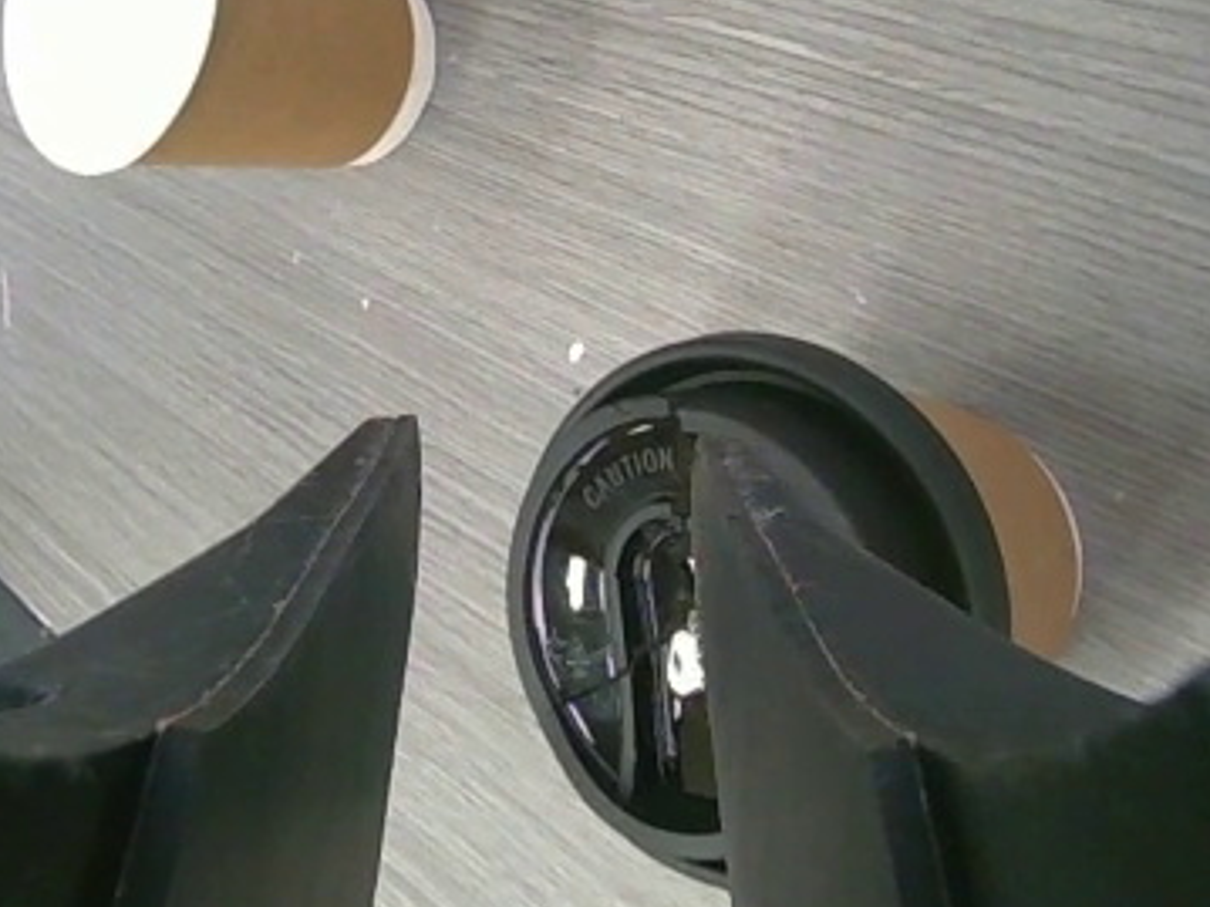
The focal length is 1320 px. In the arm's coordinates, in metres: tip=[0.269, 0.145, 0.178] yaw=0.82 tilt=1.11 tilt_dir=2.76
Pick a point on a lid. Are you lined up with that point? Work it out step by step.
Lid: at (109, 8)
Where the gripper would land if lowered vertically: (967, 460)
Gap right in the image ≈ -0.191 m
Gap up in the image ≈ 0.111 m
Image right, in the arm's axes = (cos(yaw), sin(yaw)) = (cos(0.82), sin(0.82)) = (0.682, 0.731)
Image up, in the arm's axes = (-sin(yaw), cos(yaw)) = (-0.731, 0.682)
Move = gap right * image right + gap up * image up = -0.191 * (0.682, 0.731) + 0.111 * (-0.731, 0.682) = (-0.211, -0.064) m
New position = tip + move = (0.269, 0.145) + (-0.211, -0.064) = (0.058, 0.081) m
Length of the move = sqrt((-0.211)^2 + (-0.064)^2) = 0.220 m
Lined up (within 0.02 m)? 0.220 >= 0.02, so no
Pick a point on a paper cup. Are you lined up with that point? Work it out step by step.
Paper cup: at (183, 18)
Where the gripper would land if lowered vertically: (967, 460)
Gap right in the image ≈ -0.161 m
Gap up in the image ≈ 0.103 m
Image right, in the arm's axes = (cos(yaw), sin(yaw)) = (cos(0.82), sin(0.82)) = (0.682, 0.731)
Image up, in the arm's axes = (-sin(yaw), cos(yaw)) = (-0.731, 0.682)
Move = gap right * image right + gap up * image up = -0.161 * (0.682, 0.731) + 0.103 * (-0.731, 0.682) = (-0.185, -0.047) m
New position = tip + move = (0.269, 0.145) + (-0.185, -0.047) = (0.084, 0.098) m
Length of the move = sqrt((-0.185)^2 + (-0.047)^2) = 0.191 m
Lined up (within 0.02 m)? 0.191 >= 0.02, so no
